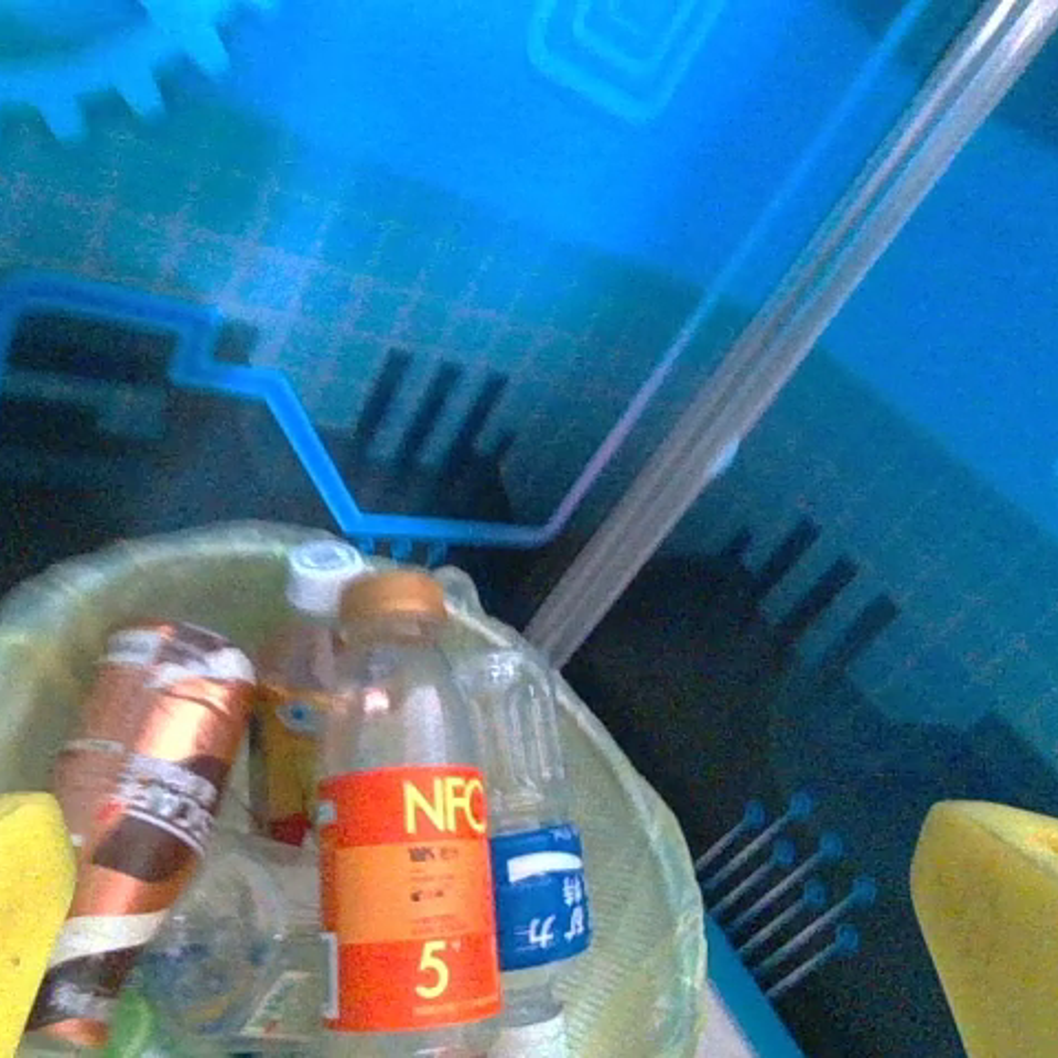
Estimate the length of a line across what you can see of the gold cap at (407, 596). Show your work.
Real size ~ 3.8 cm
Endpoints: (342, 596), (444, 596)
Apparent size = 444 - 342 = 102 px
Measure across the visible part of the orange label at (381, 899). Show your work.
Real size ~ 5.4 cm
Endpoints: (323, 902), (491, 894)
Apparent size = sqrt((491 - 323)**2 + (902 - 894)**2) = 168 px
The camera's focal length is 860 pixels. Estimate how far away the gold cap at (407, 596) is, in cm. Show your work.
Distance from the camera = focal length * real size / apparent size = 860 * 3.8 / 102 = 32.0 cm
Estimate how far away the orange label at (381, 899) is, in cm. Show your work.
Distance from the camera = focal length * real size / apparent size = 860 * 5.4 / 168 = 27.6 cm
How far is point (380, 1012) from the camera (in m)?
0.251
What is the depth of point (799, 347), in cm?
69.1
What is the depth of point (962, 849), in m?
0.084
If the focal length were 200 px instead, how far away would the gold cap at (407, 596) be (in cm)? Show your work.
Distance from the camera = focal length * real size / apparent size = 200 * 3.8 / 102 = 7.5 cm
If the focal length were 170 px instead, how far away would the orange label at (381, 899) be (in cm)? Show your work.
Distance from the camera = focal length * real size / apparent size = 170 * 5.4 / 168 = 5.5 cm
